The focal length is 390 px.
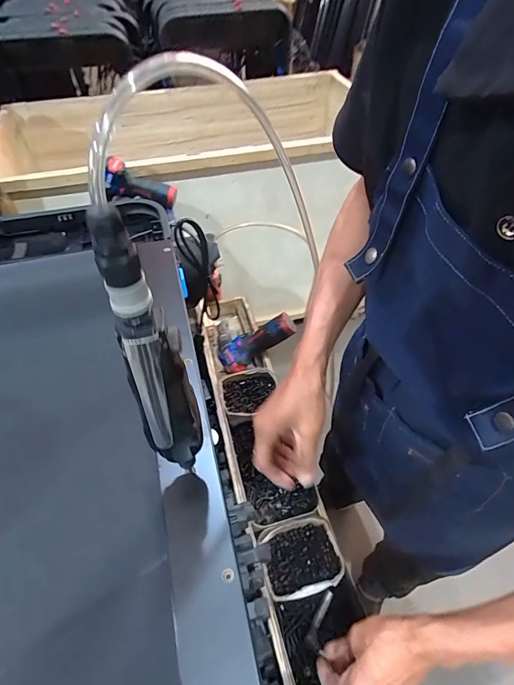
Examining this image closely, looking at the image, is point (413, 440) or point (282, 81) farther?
point (282, 81)

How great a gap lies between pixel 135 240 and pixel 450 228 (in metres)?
0.633

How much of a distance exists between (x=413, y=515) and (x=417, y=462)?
4.86 inches

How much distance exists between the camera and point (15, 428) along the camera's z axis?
45.5cm

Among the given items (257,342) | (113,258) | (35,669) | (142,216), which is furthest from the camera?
(257,342)

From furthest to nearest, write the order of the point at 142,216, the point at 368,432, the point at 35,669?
the point at 142,216 → the point at 368,432 → the point at 35,669

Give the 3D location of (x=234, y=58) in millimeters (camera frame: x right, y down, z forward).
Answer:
(-95, -1204, 1652)

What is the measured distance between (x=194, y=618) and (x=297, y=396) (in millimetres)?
230

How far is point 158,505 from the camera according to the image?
1.328 feet

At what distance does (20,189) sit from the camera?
1.020m

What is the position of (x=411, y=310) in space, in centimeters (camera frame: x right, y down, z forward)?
(13.6, -2.8, 34.3)

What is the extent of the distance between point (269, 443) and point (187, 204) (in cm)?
91.8

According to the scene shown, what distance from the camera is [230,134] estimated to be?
1683mm

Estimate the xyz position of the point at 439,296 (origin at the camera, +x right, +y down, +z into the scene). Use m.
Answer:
(0.142, -0.036, 0.302)

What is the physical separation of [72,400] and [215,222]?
2.981ft

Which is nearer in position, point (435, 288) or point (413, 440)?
point (435, 288)

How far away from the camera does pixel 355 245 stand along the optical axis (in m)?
0.463

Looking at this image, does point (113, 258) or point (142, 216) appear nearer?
point (113, 258)

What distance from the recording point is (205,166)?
1.108 m

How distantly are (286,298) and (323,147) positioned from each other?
23.19 inches

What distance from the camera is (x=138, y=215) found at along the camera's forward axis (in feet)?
2.660

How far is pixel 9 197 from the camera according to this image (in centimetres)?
102.0

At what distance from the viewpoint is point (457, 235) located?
26.0 centimetres
